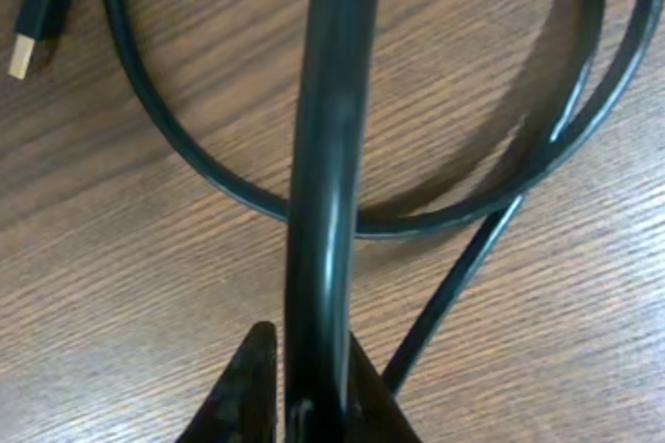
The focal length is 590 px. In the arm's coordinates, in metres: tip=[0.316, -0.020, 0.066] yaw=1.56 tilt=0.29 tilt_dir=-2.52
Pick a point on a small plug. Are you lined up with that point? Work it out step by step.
Small plug: at (42, 15)
Where the gripper would land: (350, 225)
Error right in the image: about -0.087 m
Error up in the image: about 0.057 m
Image right, in the arm's axes = (cos(yaw), sin(yaw)) = (cos(1.56), sin(1.56)) = (0.011, 1.000)
Image up, in the arm's axes = (-sin(yaw), cos(yaw)) = (-1.000, 0.011)
Move = error right * image right + error up * image up = -0.087 * (0.011, 1.000) + 0.057 * (-1.000, 0.011) = (-0.058, -0.086) m
New position = tip + move = (0.316, -0.020) + (-0.058, -0.086) = (0.258, -0.106) m
Length of the move = sqrt((-0.058)^2 + (-0.086)^2) = 0.104 m
Lined up (within 0.02 m)? 0.104 >= 0.02, so no
